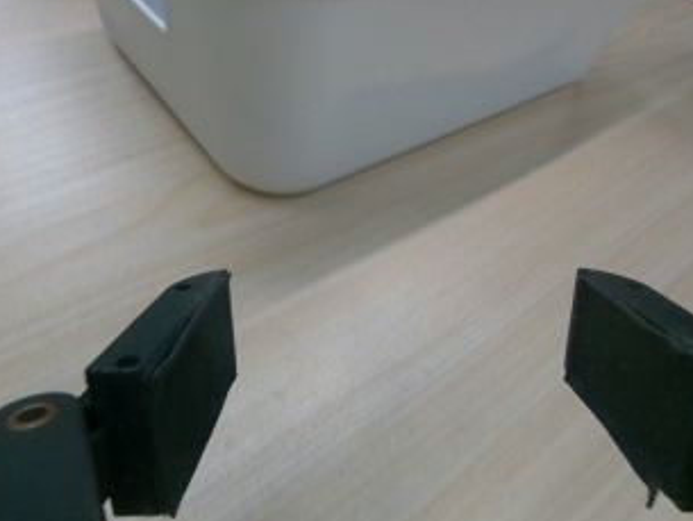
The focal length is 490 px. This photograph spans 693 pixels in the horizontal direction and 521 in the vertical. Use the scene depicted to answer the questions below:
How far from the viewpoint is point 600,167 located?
0.269 metres

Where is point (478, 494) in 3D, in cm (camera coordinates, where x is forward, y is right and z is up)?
(15.4, 4.2, -7.4)

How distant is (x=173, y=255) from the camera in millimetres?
192

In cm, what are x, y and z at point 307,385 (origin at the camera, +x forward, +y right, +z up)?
(16.8, -1.3, -4.3)

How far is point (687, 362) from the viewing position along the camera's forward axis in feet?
0.222

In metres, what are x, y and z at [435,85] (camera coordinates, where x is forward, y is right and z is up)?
(0.205, 0.037, 0.073)

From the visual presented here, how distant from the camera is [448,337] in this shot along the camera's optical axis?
188 millimetres

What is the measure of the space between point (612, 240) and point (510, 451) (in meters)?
0.126

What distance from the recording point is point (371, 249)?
0.684 ft

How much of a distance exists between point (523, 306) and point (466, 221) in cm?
4.8

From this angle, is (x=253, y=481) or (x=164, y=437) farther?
(x=253, y=481)

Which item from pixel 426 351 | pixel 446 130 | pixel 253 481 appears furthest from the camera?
pixel 446 130

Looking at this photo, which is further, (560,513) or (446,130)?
(446,130)

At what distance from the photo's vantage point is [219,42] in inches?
6.31

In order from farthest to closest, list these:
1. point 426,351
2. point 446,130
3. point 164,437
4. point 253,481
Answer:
point 446,130
point 426,351
point 253,481
point 164,437

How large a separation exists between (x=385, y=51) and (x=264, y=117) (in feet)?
0.157

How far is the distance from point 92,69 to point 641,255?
0.289 m

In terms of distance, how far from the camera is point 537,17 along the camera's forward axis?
0.210m

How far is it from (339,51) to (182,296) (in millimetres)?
108

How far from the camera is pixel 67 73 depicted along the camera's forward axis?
0.252m

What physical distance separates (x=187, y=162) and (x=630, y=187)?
0.751ft

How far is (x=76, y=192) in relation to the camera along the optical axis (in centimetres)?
20.5
